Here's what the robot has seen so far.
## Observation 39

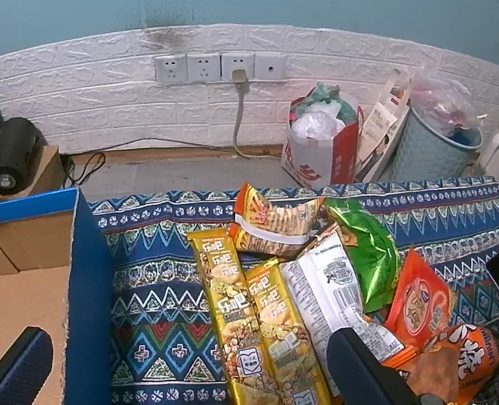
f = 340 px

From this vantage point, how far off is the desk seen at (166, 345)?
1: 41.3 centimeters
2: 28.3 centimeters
2

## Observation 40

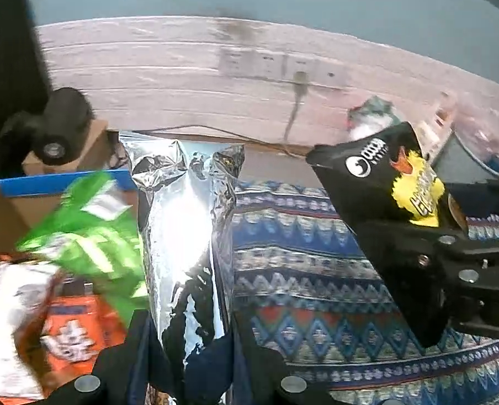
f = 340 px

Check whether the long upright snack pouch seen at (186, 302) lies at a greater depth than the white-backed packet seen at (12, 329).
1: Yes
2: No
2

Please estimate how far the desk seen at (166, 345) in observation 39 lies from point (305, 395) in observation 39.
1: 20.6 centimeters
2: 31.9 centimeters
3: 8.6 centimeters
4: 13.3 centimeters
4

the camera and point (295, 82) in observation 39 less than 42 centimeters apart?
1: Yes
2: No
2

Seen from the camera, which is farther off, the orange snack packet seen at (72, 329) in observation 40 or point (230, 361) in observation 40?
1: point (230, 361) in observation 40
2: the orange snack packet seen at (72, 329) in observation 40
2

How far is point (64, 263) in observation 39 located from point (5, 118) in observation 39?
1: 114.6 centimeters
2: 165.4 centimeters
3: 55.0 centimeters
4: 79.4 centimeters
4

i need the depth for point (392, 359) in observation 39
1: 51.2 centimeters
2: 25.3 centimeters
2

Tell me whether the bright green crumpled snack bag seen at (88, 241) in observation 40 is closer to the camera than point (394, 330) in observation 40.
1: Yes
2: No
1

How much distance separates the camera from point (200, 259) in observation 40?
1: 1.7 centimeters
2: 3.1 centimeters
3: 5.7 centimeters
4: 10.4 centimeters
4

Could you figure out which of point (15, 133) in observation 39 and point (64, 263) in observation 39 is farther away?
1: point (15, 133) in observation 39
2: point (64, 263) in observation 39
1

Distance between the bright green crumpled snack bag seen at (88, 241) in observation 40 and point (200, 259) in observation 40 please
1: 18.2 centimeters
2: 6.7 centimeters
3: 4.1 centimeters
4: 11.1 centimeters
4

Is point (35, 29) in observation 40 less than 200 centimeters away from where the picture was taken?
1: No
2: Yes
2

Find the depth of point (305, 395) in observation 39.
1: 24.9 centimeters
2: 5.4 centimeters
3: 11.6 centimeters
1

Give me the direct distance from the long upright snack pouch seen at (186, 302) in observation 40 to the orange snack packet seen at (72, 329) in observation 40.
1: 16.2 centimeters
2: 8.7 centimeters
1

